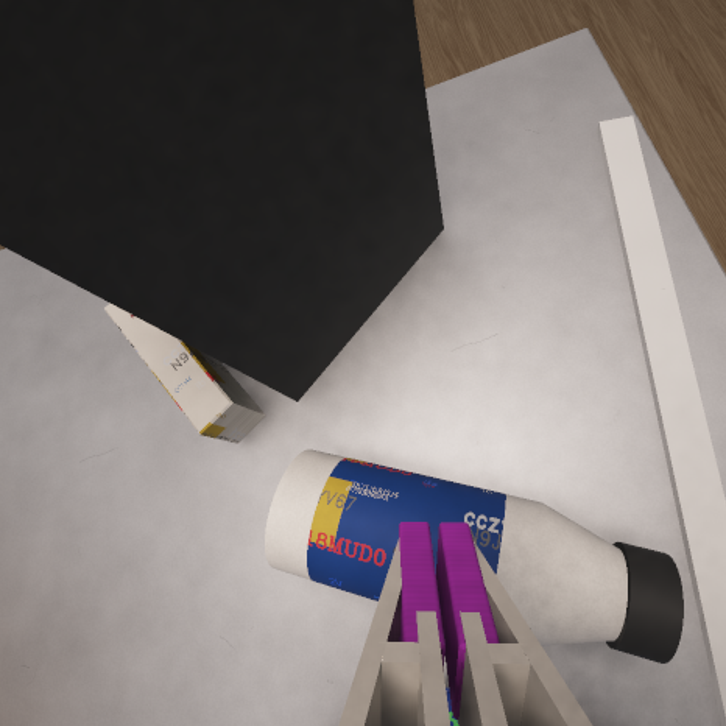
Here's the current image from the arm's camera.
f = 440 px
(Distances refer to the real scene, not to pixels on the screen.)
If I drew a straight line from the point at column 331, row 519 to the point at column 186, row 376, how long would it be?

approximately 0.087 m

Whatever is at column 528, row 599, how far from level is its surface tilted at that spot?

approximately 13°

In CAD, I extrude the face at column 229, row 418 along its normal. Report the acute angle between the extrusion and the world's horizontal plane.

approximately 1°

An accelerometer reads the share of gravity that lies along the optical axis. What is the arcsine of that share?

approximately 67°

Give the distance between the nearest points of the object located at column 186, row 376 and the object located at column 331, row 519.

approximately 0.035 m

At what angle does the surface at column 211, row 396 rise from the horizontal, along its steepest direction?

approximately 1°

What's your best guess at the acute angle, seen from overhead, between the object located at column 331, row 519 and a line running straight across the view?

approximately 14°

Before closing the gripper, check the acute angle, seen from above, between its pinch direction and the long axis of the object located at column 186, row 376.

approximately 45°

